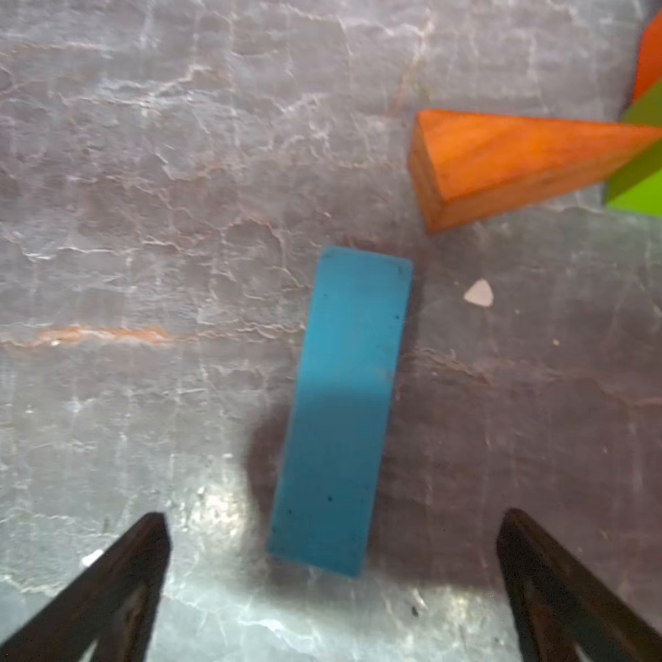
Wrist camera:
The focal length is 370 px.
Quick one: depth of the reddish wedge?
about 9.8 cm

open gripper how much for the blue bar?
about 2.9 cm

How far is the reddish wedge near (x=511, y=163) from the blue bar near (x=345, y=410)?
about 7.8 cm

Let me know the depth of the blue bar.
about 11.2 cm

